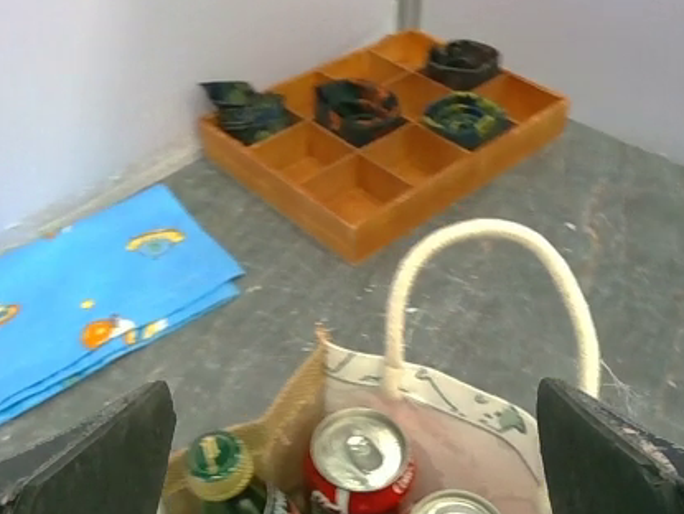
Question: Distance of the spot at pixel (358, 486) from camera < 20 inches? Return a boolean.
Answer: true

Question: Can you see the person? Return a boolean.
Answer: false

